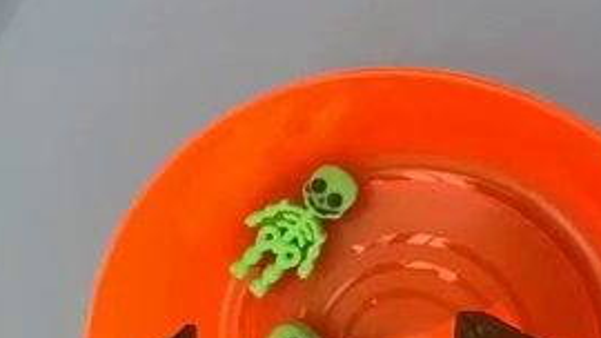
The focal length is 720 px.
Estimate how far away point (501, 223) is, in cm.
15.8
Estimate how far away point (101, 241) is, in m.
0.20
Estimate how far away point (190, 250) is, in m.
0.16
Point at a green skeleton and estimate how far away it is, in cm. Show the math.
Location: (288, 221)
Opposite edges: (252, 290), (326, 166)
Apparent size = √((326 - 252)² + (290 - 166)²) = 144 px
True size ≈ 3.3 cm
Distance = focal length × true size / apparent size = 720 × 3.3 / 144 = 16.5 cm
